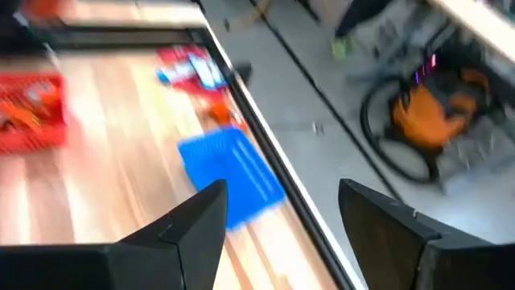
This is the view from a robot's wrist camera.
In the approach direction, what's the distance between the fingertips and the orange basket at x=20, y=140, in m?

about 0.231 meters

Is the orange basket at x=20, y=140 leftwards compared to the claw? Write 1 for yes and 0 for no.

1

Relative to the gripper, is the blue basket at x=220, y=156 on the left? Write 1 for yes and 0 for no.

1

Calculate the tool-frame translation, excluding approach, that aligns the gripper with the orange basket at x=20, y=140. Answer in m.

left by 0.337 meters, down by 0.061 meters

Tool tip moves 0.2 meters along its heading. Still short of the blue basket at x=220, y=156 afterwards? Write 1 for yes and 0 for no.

1

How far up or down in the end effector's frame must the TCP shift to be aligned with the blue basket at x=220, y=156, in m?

down by 0.131 meters

